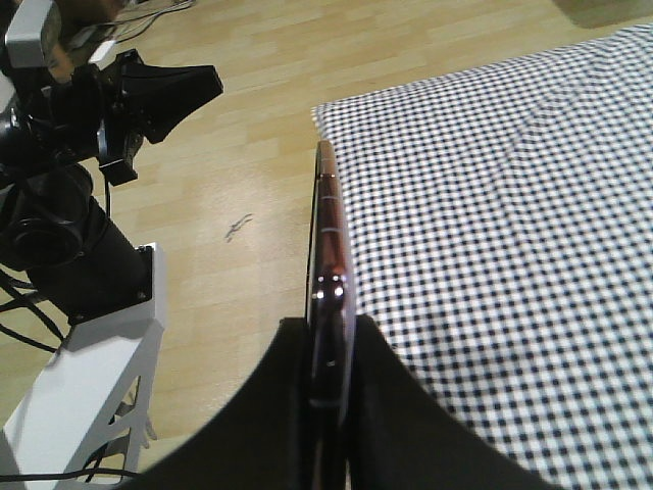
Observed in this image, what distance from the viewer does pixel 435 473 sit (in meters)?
0.060

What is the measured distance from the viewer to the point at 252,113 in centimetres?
212.0

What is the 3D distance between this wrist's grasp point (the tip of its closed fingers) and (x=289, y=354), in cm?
2.6

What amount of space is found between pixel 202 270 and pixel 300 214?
36.0 centimetres

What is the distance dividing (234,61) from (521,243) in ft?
6.534

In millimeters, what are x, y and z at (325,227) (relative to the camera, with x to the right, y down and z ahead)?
(0, -1, 129)

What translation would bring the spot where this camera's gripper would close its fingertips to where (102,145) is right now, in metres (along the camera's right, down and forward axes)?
(-0.165, -0.092, 0.251)

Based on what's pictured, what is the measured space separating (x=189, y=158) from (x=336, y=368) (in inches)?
79.25

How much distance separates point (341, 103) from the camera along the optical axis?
120.9 centimetres

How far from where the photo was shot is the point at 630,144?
2.978 ft

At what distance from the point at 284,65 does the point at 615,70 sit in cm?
156.3

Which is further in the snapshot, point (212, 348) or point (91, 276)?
point (212, 348)

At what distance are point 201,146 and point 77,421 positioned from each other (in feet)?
5.486

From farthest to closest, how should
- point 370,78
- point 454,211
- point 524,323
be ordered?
point 370,78 → point 454,211 → point 524,323

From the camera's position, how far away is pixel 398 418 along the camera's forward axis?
2.96 inches

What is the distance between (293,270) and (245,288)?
0.153m

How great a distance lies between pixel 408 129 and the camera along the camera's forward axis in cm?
105.7

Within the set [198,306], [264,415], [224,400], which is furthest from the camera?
[198,306]

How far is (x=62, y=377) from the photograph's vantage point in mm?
514

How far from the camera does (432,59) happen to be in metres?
2.105

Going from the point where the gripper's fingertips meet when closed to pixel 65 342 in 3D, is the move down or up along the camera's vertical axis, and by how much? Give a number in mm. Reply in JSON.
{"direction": "down", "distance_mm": 89}

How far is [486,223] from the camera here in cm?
85.0

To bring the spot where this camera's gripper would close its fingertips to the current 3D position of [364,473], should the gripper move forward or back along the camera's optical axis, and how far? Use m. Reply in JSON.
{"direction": "back", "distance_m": 0.044}

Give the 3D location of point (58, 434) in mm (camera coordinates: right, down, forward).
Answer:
(-249, 189, 470)

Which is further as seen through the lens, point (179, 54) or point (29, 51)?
point (179, 54)

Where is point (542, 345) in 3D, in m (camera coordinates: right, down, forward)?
(0.296, 0.160, 0.700)
